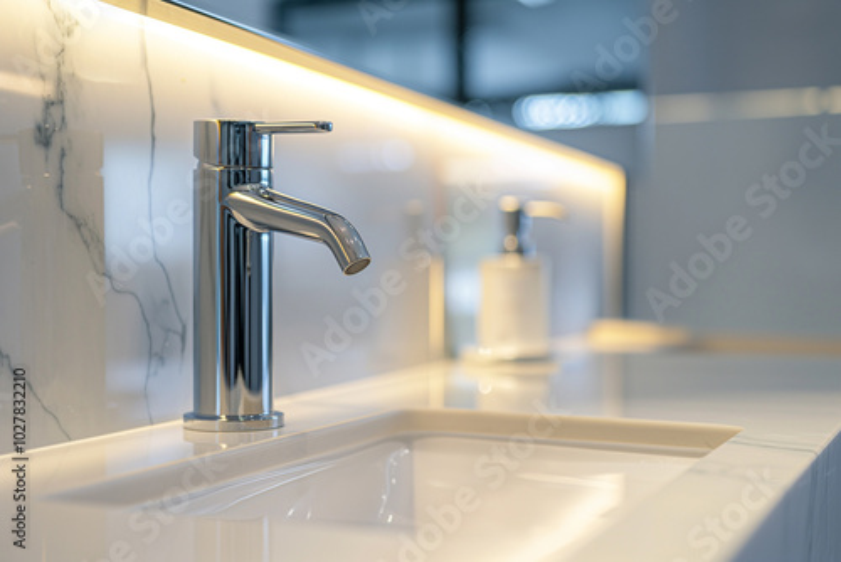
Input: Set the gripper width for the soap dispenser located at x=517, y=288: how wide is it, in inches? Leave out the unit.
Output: 2.6
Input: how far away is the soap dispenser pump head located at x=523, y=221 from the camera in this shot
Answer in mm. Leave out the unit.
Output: 1463
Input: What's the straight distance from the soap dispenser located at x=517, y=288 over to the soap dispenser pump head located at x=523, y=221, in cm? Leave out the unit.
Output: 6.9
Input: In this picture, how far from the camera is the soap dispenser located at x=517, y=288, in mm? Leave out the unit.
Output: 1441
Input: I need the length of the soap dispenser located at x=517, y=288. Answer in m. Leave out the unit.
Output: 0.151
